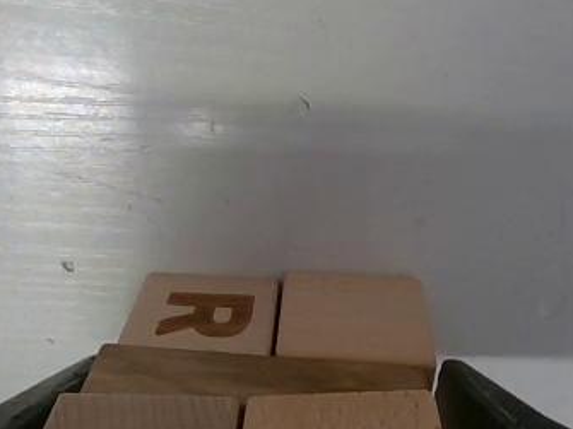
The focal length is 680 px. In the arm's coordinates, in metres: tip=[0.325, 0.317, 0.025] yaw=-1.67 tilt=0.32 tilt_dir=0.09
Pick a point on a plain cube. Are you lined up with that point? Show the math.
Plain cube: pixel (353, 318)
Where the gripper would land: (273, 375)
Offset right in the image: about 0.016 m
Offset up in the image: about 0.020 m
Image right, in the arm's axes = (cos(yaw), sin(yaw)) = (cos(-1.67), sin(-1.67)) = (-0.099, -0.995)
Image up, in the arm's axes = (-sin(yaw), cos(yaw)) = (0.995, -0.099)
Move = offset right * image right + offset up * image up = 0.016 * (-0.099, -0.995) + 0.020 * (0.995, -0.099) = (0.018, -0.018) m
Target = tip + move = (0.325, 0.317) + (0.018, -0.018) = (0.343, 0.299) m
Distance to move = sqrt(0.018^2 + (-0.018)^2) = 0.025 m
Lined up (within 0.02 m)? 0.025 >= 0.02, so no
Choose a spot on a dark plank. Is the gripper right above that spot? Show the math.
Dark plank: pixel (252, 373)
Where the gripper would land: (273, 375)
Offset right in the image: about -0.001 m
Offset up in the image: about 0.020 m
Image right, in the arm's axes = (cos(yaw), sin(yaw)) = (cos(-1.67), sin(-1.67)) = (-0.099, -0.995)
Image up, in the arm's axes = (-sin(yaw), cos(yaw)) = (0.995, -0.099)
Move = offset right * image right + offset up * image up = -0.001 * (-0.099, -0.995) + 0.020 * (0.995, -0.099) = (0.020, -0.001) m
Target = tip + move = (0.325, 0.317) + (0.020, -0.001) = (0.345, 0.316) m
Distance to move = sqrt(0.020^2 + (-0.001)^2) = 0.02002 m
Lined up (within 0.02 m)? 0.02002 >= 0.02, so no
